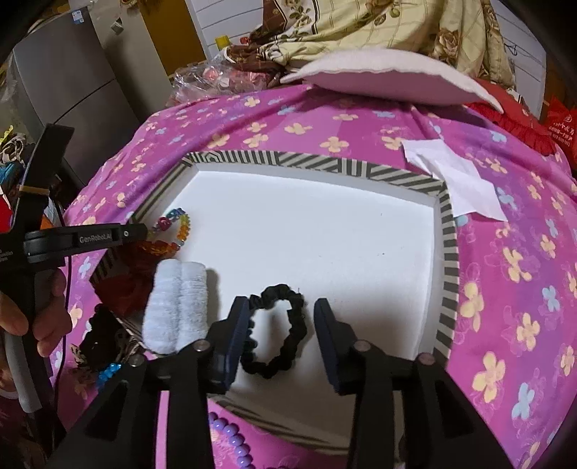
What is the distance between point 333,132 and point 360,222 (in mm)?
191

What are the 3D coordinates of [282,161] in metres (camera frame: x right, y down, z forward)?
(0.004, -0.097, 0.237)

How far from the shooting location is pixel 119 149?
1.010 m

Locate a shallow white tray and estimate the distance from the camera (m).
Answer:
(446, 253), 0.137 m

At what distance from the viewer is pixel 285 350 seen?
0.136m

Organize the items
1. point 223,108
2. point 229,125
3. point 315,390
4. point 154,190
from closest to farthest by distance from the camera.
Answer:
point 315,390
point 154,190
point 229,125
point 223,108

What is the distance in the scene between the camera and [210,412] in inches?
5.06

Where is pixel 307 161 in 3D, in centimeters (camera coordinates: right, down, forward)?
(3.1, -9.2, 22.3)

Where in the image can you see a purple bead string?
[231,442]

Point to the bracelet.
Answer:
[172, 231]

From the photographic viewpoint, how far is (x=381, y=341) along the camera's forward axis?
137mm

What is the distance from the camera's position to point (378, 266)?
170 millimetres

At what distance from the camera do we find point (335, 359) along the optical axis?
74mm

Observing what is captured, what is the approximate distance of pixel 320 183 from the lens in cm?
23.6

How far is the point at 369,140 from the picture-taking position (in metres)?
0.280

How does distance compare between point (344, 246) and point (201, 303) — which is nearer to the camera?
point (201, 303)

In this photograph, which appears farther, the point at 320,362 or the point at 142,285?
the point at 142,285

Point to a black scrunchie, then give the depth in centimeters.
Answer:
(276,330), 16.0 centimeters

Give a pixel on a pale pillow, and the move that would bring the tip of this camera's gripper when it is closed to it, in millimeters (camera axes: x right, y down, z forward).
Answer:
(390,78), offset (191, -327, 131)

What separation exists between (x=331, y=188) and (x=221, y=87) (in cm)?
75.6

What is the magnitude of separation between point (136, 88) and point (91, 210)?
1409mm

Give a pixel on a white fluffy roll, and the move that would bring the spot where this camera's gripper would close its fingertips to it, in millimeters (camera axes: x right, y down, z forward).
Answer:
(177, 307), offset (-73, 6, 13)

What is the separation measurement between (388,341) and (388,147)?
10.09 inches
